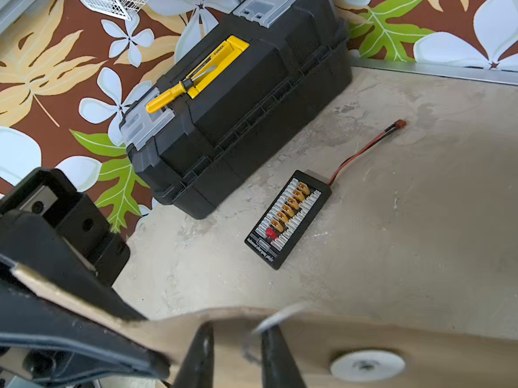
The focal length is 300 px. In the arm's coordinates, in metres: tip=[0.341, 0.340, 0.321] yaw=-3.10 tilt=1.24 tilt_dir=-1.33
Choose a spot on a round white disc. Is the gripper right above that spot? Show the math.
Round white disc: pixel (367, 365)
Where the gripper would land: (236, 338)
Gap right in the image: about 0.033 m
Gap up in the image: about -0.004 m
Image right, in the arm's axes = (cos(yaw), sin(yaw)) = (cos(-3.10), sin(-3.10)) = (-0.999, -0.042)
Image up, in the arm's axes = (-sin(yaw), cos(yaw)) = (0.042, -0.999)
Move = gap right * image right + gap up * image up = 0.033 * (-0.999, -0.042) + (-0.004) * (0.042, -0.999) = (-0.033, 0.003) m
New position = tip + move = (0.341, 0.340) + (-0.033, 0.003) = (0.308, 0.343) m
Distance to move = sqrt((-0.033)^2 + 0.003^2) = 0.033 m
Lined up (within 0.02 m)? 0.033 >= 0.02, so no
